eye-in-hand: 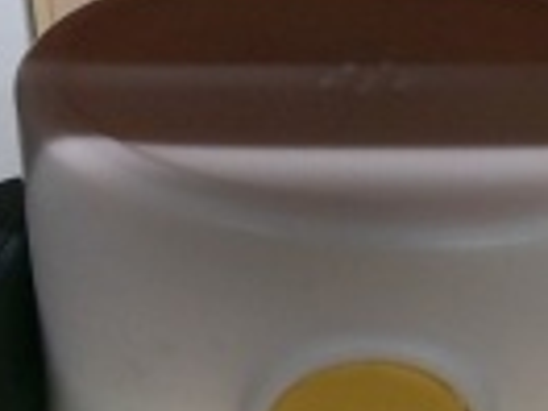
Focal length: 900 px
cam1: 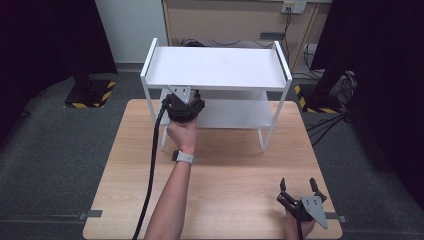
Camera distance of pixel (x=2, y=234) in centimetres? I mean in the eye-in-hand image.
~8.3 cm.
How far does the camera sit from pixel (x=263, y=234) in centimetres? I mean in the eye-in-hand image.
~6.1 cm.
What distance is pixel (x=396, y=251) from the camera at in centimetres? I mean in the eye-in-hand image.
~6.0 cm.
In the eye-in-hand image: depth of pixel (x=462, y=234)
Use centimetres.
~6.0 cm.
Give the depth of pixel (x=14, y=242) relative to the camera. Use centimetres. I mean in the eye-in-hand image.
~8.2 cm.
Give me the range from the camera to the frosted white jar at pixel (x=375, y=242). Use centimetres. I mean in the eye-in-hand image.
~6.0 cm.
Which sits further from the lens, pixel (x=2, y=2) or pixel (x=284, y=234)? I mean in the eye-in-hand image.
Pixel (x=2, y=2).
